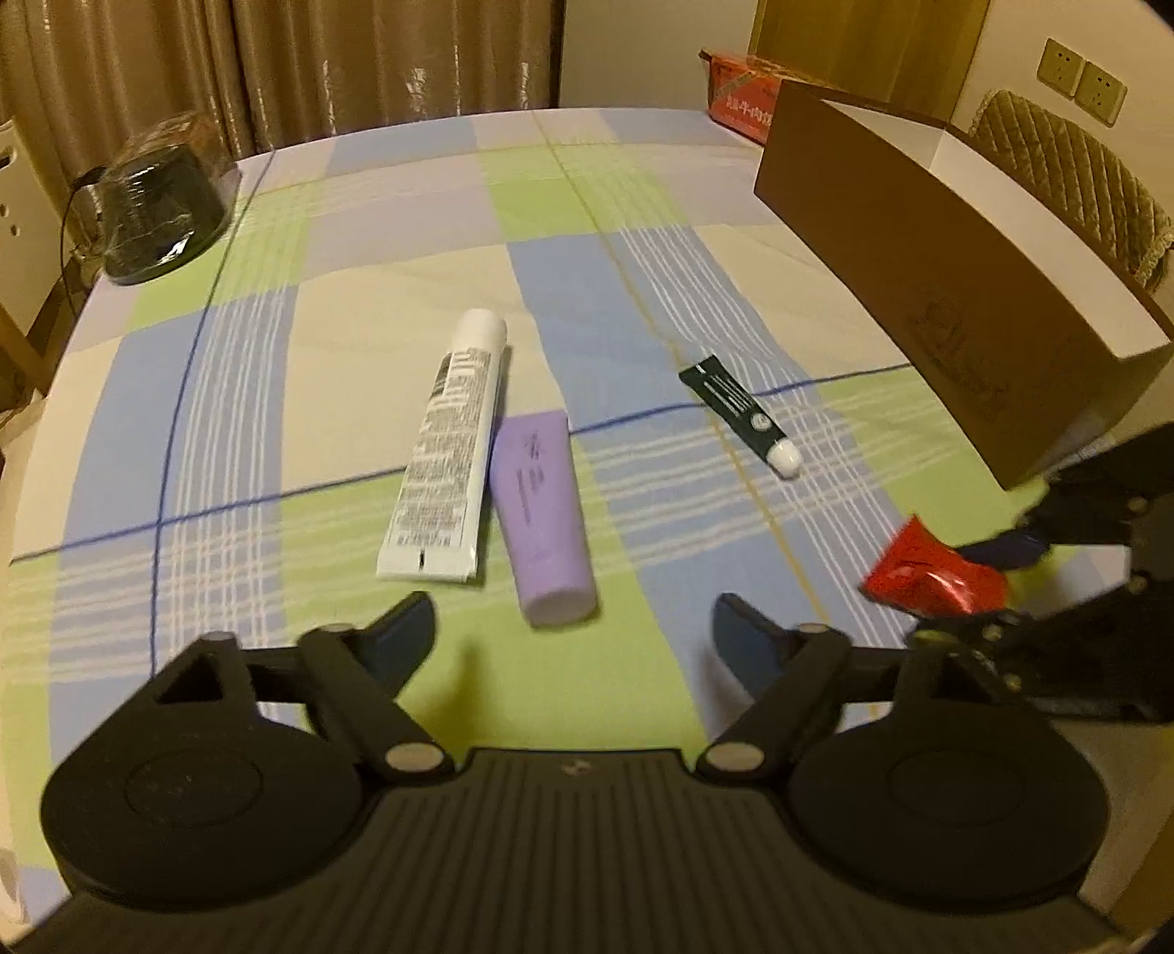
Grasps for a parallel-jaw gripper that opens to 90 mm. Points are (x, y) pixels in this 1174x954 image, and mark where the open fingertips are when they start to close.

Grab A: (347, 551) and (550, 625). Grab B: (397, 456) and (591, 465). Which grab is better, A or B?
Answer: B

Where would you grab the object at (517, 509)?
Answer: [[405, 449], [593, 491]]

